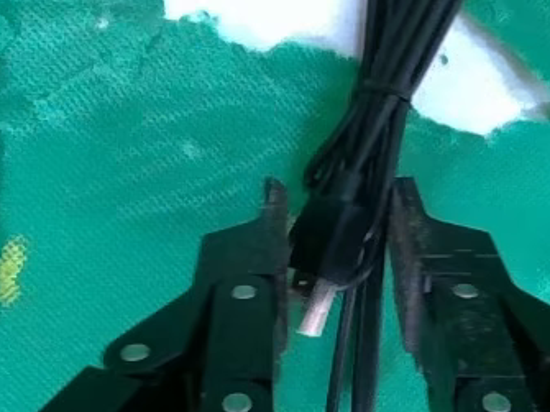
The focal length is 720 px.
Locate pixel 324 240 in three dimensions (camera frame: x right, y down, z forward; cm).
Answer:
(1.0, 0.7, 15.1)

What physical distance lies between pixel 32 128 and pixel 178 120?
1.29 inches

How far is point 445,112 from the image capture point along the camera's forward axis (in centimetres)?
18.4

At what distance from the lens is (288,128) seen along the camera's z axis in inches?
6.91

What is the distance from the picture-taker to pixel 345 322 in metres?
0.170

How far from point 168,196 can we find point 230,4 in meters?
0.048

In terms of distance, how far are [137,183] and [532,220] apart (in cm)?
10.5

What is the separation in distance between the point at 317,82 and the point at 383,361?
7.3 centimetres

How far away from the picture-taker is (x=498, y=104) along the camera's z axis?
0.188 m

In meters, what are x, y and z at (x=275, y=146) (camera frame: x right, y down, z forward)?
(0.000, -0.014, 0.175)

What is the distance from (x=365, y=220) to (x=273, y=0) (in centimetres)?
6.0

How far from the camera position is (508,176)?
189 mm

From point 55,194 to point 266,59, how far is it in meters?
0.059

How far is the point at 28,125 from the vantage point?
162 mm

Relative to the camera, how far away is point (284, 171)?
0.577ft

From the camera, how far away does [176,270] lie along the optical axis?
17.1 cm

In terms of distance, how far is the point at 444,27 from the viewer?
16.9 cm

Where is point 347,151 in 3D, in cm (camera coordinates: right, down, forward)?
(1.7, -1.2, 16.3)
